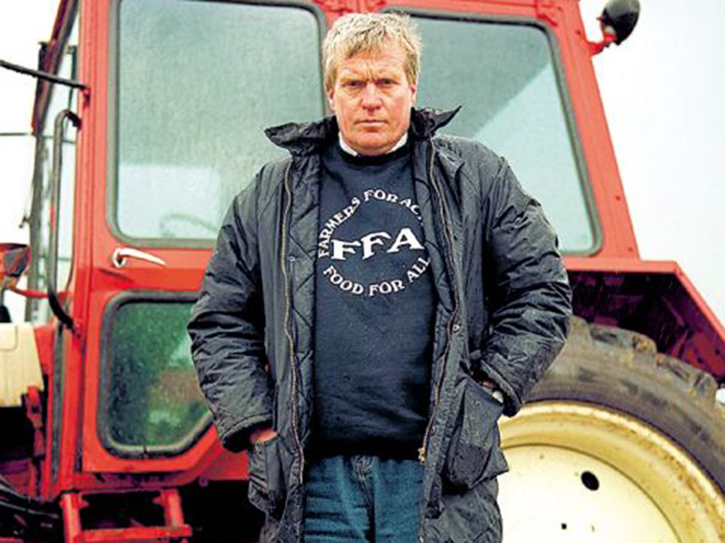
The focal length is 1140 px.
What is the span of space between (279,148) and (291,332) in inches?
47.0

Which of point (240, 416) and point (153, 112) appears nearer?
point (240, 416)

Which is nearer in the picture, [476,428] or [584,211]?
[476,428]

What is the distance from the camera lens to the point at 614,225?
329 centimetres

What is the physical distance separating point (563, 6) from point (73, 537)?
2.18m

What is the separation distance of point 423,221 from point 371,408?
1.13 ft

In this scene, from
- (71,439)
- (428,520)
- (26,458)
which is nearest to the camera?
(428,520)

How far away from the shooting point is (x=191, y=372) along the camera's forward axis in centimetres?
291

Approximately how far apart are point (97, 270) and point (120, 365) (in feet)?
0.81

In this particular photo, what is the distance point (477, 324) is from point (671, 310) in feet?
4.19

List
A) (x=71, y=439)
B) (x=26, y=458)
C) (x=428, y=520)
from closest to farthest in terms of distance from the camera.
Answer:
(x=428, y=520)
(x=71, y=439)
(x=26, y=458)

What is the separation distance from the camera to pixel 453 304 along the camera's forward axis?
1973 mm

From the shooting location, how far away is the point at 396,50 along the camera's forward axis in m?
2.08

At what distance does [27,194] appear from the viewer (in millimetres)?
4531

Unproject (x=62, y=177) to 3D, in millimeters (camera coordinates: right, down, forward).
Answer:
(-867, -271, 3299)

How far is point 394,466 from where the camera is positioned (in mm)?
1967

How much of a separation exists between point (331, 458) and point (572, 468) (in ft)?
3.64

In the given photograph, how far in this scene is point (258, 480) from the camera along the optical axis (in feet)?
6.55

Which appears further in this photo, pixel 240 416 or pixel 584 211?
pixel 584 211

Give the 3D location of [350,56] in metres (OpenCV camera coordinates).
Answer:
(-0.02, -0.39, 2.07)

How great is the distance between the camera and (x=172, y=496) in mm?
2836

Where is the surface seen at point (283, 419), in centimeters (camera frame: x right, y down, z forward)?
(-14, 26, 198)

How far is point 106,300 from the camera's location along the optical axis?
2.85 metres
